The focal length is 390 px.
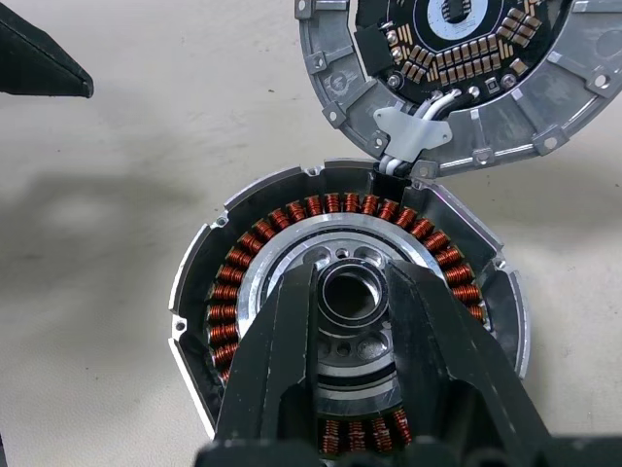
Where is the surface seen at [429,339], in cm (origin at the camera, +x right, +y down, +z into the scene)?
(2.2, 1.9, 7.0)

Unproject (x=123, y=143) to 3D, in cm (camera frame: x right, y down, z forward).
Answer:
(-9.0, -4.4, 18.4)

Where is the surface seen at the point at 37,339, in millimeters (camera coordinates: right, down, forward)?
(-100, 39, 137)

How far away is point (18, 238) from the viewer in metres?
0.161

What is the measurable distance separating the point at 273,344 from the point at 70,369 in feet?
0.337

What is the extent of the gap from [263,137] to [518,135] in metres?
0.111

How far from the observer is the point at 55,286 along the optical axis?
14.8cm

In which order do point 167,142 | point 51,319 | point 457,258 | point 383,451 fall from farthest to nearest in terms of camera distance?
point 167,142, point 51,319, point 457,258, point 383,451

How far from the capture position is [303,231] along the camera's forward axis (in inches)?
4.40

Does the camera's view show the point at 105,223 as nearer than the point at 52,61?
No

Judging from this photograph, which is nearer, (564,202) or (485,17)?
(485,17)

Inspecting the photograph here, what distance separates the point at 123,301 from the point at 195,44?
0.510ft

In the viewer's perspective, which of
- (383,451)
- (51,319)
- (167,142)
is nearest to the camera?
(383,451)

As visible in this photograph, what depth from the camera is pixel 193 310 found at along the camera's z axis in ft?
0.356

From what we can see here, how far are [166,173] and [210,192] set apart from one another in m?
0.025

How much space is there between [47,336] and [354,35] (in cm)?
14.7

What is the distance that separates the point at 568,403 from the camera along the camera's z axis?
4.45 inches

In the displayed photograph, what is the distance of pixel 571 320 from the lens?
0.411 ft

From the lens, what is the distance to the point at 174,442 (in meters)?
0.117

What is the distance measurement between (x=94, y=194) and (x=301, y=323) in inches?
5.53

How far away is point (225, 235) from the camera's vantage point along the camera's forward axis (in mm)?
116

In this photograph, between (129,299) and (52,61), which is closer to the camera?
(52,61)

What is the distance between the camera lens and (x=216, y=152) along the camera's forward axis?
176 mm
